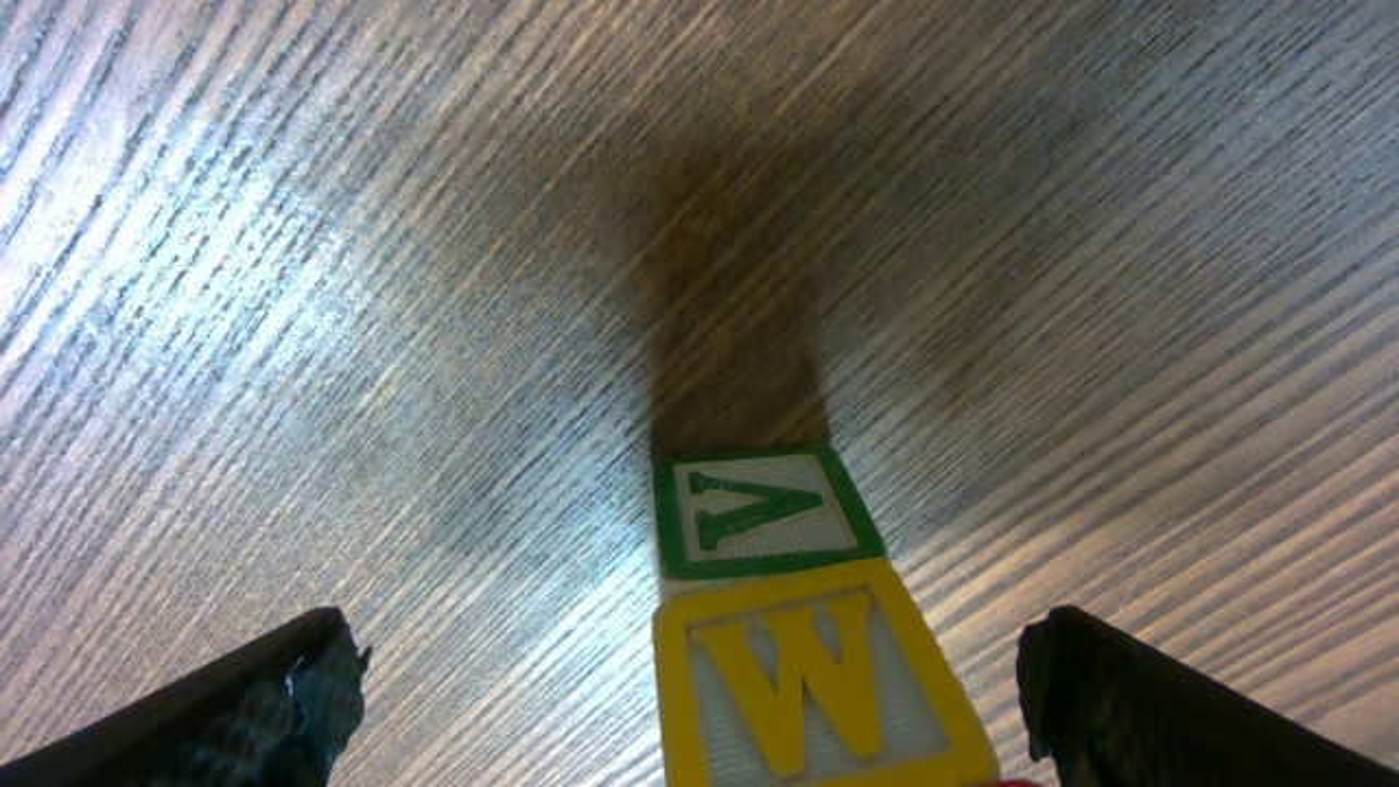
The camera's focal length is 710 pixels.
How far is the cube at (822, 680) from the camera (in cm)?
7.5
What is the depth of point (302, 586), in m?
0.119
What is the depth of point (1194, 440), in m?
0.124
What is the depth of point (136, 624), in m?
0.119
